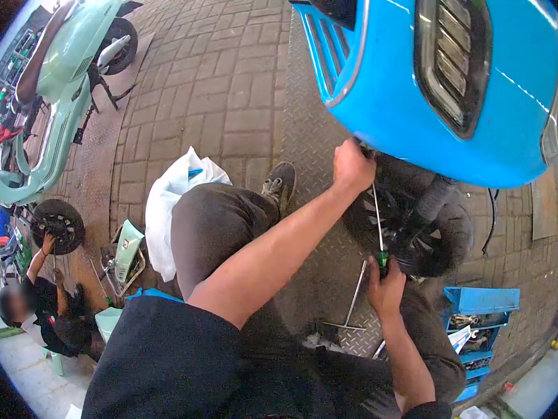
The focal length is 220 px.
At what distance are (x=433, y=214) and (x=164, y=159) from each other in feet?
3.364

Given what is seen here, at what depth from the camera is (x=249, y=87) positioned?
2.751 ft

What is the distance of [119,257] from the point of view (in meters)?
0.803

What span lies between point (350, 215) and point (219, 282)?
0.604 meters

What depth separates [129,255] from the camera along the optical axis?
2.619 ft

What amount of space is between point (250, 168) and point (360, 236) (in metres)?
0.496

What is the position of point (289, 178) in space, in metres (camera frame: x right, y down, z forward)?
(0.038, -0.108, 0.752)

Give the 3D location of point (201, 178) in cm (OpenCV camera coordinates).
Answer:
(-31.2, -12.3, 81.7)

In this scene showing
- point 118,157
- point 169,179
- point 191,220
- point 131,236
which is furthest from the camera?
point 118,157

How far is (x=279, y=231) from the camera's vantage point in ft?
0.910

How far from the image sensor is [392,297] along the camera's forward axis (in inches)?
14.16

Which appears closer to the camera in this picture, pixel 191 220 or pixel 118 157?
pixel 191 220

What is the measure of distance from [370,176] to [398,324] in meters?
0.303

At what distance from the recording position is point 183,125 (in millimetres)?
878

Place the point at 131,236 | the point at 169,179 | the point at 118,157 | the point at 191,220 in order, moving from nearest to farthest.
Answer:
the point at 191,220
the point at 169,179
the point at 131,236
the point at 118,157

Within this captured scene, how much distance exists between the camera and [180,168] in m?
0.754

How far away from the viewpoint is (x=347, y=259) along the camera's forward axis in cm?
75.1

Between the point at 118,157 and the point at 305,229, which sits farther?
the point at 118,157

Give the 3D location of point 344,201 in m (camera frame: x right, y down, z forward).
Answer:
(0.102, -0.013, 0.325)

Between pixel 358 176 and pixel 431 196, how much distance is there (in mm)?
136

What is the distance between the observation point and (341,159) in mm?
364

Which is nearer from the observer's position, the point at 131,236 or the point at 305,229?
the point at 305,229

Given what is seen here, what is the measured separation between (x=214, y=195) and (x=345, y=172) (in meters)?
0.213
